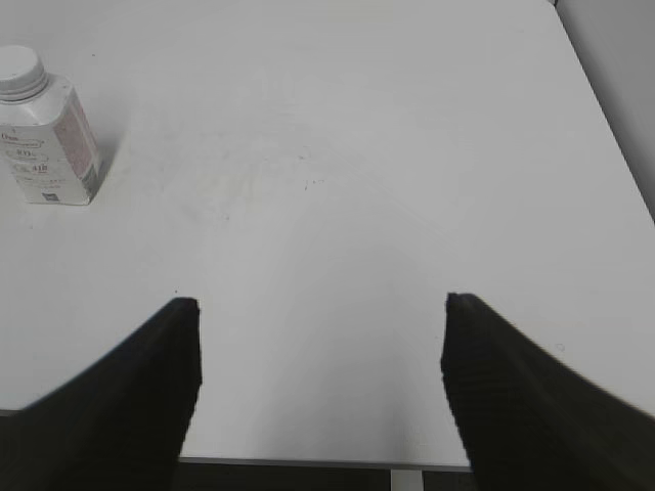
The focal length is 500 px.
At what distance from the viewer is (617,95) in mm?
570

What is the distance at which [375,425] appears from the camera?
0.334 metres

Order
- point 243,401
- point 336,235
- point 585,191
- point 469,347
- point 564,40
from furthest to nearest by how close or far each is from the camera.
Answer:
point 564,40, point 585,191, point 336,235, point 243,401, point 469,347

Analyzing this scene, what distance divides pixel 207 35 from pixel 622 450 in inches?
23.80

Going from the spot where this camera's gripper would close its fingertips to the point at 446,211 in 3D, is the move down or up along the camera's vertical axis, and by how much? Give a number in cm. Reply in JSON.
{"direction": "up", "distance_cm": 4.0}

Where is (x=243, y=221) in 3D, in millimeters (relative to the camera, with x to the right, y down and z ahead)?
(-74, -5, 427)

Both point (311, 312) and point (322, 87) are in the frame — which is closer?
point (311, 312)

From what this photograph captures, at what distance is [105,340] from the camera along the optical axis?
35.7 cm

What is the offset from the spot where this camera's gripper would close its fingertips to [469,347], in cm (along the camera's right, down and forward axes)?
(3.0, -0.1, -1.7)

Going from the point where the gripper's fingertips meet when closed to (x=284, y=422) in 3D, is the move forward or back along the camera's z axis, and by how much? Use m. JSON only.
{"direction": "forward", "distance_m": 0.210}

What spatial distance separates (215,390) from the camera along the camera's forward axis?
1.119 feet

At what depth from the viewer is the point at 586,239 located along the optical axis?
43.9 centimetres

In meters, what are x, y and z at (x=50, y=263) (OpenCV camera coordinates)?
(-0.216, 0.028, 0.392)

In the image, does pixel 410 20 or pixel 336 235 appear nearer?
pixel 336 235

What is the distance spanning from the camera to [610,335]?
0.385 m

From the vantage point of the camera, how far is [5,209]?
421 millimetres

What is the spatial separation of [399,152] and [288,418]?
271 millimetres

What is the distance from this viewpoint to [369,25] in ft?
2.027

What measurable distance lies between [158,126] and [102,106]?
0.064m

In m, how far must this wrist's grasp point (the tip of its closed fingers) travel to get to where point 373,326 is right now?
0.262

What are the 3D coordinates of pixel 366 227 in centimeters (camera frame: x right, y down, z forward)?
(3.2, 0.1, 43.2)

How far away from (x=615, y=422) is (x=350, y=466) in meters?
0.283

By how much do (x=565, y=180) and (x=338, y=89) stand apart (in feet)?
0.808

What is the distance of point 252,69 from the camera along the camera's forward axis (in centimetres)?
55.3

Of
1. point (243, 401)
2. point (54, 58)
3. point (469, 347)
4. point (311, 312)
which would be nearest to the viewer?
point (469, 347)

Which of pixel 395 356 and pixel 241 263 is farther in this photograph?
pixel 241 263
